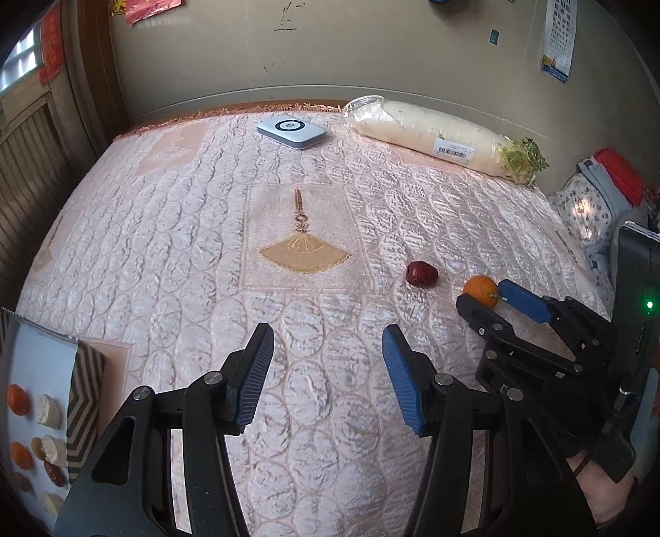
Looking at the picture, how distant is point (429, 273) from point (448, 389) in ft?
0.449

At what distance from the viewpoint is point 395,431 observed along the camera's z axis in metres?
0.140

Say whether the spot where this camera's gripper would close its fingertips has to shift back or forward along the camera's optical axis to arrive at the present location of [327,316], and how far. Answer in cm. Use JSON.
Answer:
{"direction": "forward", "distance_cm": 5.4}

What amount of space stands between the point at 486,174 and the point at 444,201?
141mm

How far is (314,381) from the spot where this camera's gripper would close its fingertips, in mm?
47

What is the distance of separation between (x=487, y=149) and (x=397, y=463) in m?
0.373

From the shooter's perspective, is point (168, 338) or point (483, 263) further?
point (483, 263)

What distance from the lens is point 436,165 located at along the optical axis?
0.310 metres

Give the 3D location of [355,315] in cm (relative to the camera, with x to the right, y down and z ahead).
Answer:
(2.2, 3.3, 18.6)

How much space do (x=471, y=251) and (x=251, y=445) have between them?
0.255 m

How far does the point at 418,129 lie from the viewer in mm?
285

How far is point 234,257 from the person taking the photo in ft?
0.687

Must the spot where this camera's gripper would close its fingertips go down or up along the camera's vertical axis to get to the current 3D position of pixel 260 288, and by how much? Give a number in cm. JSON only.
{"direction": "up", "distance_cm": 2.1}

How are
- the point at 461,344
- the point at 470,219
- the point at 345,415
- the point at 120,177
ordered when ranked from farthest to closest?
the point at 120,177, the point at 470,219, the point at 461,344, the point at 345,415

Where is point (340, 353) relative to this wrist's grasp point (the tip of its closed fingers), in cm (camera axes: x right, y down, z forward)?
(1.0, 2.3, 3.9)

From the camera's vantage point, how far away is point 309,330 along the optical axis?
17.7cm

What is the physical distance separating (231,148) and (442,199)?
0.924 feet

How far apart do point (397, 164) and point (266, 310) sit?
0.246 meters

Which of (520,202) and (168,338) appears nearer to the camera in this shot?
(168,338)

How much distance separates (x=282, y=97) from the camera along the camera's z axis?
0.531m

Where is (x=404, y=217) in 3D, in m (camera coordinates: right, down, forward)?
(0.080, -0.054, 0.249)

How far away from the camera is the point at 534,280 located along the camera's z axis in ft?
0.704

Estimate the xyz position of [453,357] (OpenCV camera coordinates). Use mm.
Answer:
(97, 67, 169)

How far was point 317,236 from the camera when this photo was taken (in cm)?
22.7

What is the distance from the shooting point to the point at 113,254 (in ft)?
0.654

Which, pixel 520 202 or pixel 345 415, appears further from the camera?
pixel 520 202

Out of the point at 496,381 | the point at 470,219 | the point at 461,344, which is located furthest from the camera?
the point at 470,219
